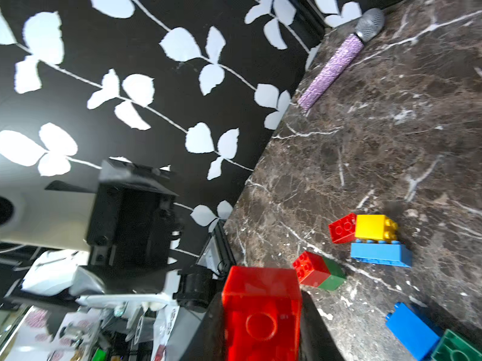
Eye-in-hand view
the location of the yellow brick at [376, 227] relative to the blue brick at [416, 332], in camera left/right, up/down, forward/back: 0.001 metres to the left, 0.088 metres up and 0.069 metres forward
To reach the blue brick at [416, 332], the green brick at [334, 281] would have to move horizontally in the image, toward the right.
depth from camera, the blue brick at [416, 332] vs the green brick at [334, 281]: closer
